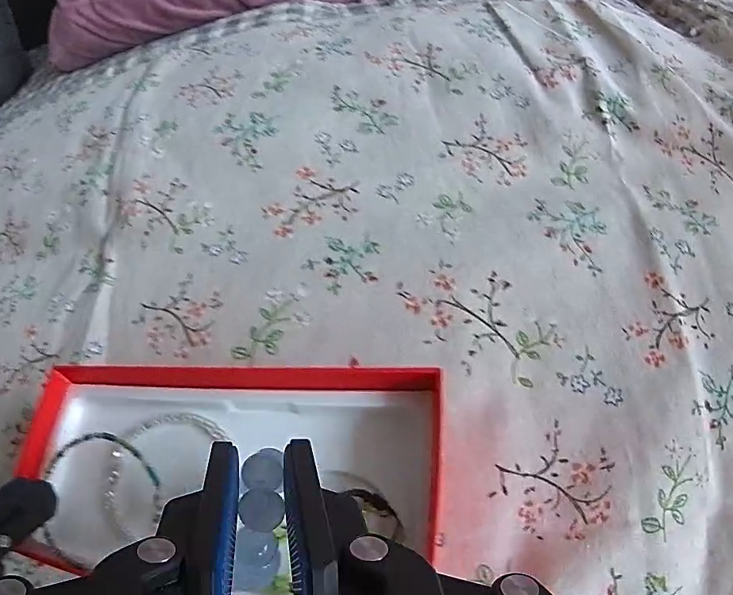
Input: Is pixel x=582, y=177 more remote from the camera than pixel x=511, y=449?
Output: Yep
Input: Tell me: pixel x=434, y=141 or pixel x=479, y=316, which is nearer the camera?
Output: Pixel x=479, y=316
Input: What's the z-distance of pixel x=136, y=245 from the camera, in millimeters? No need to be exact. Say it as you would aloud.
Output: Three hundred one millimetres
Input: Tell me how much more distant pixel x=368, y=30 is than pixel x=12, y=397. I need it in millimeters. No need to be exact. Say it as you would aloud.
Output: One hundred twenty millimetres
